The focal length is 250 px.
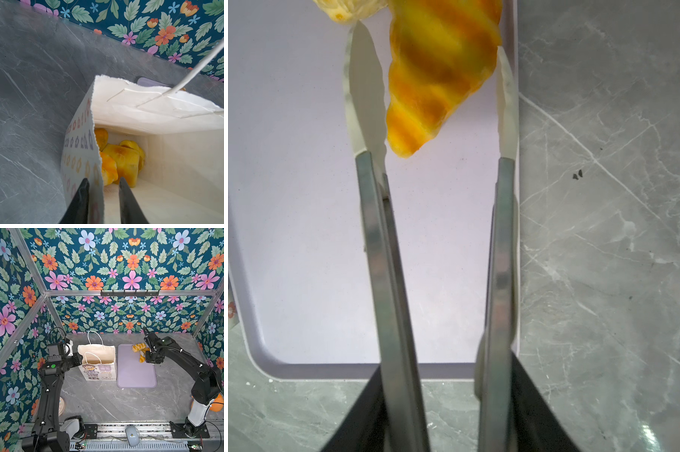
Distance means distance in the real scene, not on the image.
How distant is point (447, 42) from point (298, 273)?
228 mm

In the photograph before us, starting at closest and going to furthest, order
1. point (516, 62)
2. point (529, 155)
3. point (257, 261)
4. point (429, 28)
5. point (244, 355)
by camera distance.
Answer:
point (429, 28)
point (516, 62)
point (529, 155)
point (257, 261)
point (244, 355)

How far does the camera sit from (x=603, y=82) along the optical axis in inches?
8.00

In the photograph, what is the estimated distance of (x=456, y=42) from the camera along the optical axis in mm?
156

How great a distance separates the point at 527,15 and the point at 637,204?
0.564 ft

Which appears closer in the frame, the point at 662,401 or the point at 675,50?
the point at 675,50

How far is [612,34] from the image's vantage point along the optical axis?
0.643 feet

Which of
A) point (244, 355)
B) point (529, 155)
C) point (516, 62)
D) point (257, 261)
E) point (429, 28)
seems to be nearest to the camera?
point (429, 28)

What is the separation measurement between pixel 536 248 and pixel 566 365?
0.117 m

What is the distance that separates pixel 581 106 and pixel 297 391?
38.4 cm

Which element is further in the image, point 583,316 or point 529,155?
point 583,316

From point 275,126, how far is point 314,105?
4.1 cm

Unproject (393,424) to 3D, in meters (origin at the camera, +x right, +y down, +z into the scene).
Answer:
(-0.016, 0.049, 0.068)

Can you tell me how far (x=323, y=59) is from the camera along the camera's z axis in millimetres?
203

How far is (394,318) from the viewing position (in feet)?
0.246

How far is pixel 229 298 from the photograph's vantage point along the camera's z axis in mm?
239

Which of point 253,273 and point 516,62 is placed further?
point 253,273

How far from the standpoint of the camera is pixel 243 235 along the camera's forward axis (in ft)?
0.782

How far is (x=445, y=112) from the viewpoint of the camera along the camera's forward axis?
17.3 cm

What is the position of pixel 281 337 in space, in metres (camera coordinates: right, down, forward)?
(-0.177, 0.107, 0.260)

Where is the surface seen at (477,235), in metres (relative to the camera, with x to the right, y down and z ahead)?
(0.021, 0.008, 0.229)

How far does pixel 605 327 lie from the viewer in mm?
245

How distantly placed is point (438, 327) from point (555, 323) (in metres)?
0.111
